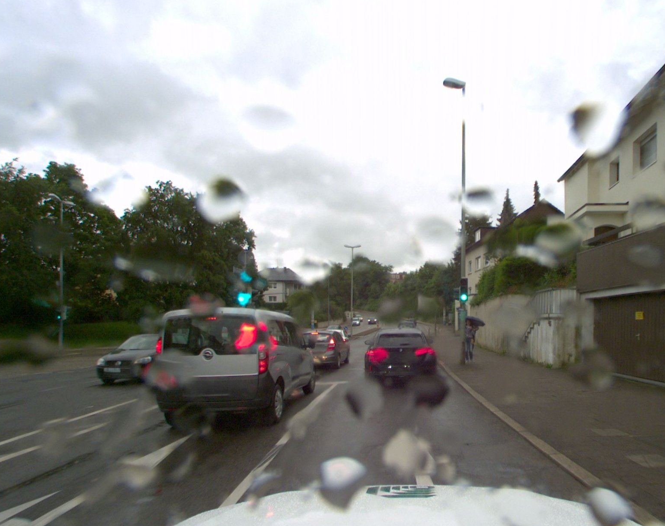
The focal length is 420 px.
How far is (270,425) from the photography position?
6132 millimetres

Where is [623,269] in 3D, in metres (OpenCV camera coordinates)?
(7.54, 0.10, 9.89)

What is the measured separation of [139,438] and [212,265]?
44.8 m

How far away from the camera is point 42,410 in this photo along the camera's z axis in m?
8.91

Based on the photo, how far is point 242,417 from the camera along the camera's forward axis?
19.8 ft

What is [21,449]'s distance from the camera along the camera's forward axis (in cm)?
590

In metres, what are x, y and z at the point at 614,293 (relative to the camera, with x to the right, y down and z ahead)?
(7.67, 0.76, 10.31)

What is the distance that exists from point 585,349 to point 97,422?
12.4 m

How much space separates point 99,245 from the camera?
47.9 m

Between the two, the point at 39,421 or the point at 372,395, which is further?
the point at 372,395

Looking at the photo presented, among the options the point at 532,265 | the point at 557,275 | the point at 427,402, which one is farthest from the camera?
the point at 532,265

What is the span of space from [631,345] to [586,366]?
6.68ft

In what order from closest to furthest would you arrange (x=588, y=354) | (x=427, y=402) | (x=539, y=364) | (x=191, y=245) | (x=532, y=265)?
(x=427, y=402), (x=588, y=354), (x=539, y=364), (x=532, y=265), (x=191, y=245)

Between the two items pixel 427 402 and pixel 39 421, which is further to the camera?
pixel 427 402

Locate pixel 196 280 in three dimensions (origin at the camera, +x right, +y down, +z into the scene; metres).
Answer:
(-13.75, 2.11, 46.72)

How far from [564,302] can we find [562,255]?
1.87 metres

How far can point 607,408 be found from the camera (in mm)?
6207

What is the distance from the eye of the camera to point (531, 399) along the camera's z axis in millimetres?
7440

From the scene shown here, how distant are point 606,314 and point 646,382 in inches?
112

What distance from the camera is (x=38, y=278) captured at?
4135cm

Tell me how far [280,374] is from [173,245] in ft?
141

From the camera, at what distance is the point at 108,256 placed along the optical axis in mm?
53361

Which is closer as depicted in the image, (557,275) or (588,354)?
(588,354)
